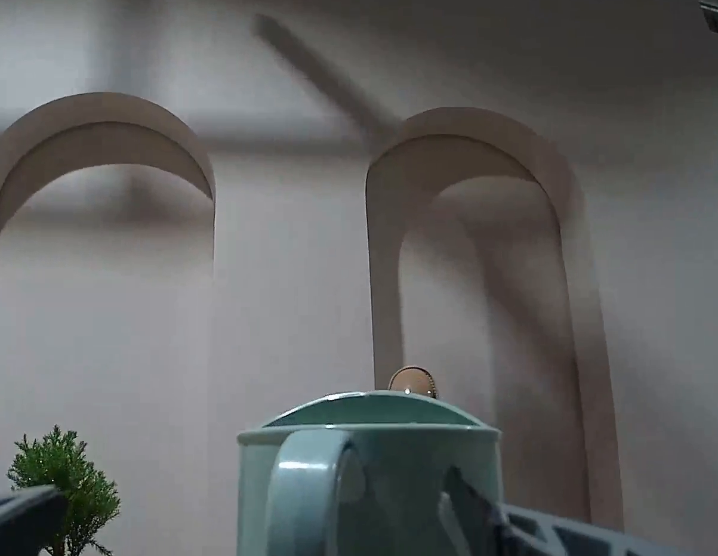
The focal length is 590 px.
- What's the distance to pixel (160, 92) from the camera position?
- It's 1.97 m away.
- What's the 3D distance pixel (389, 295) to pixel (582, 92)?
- I'd say 1.12 m.
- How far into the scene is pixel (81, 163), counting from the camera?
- That's 2.00 m.
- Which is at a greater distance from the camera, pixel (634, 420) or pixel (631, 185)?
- It's pixel (631, 185).
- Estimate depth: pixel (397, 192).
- The camera is 2.24 m from pixel (397, 192).
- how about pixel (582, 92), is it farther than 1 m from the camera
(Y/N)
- Y
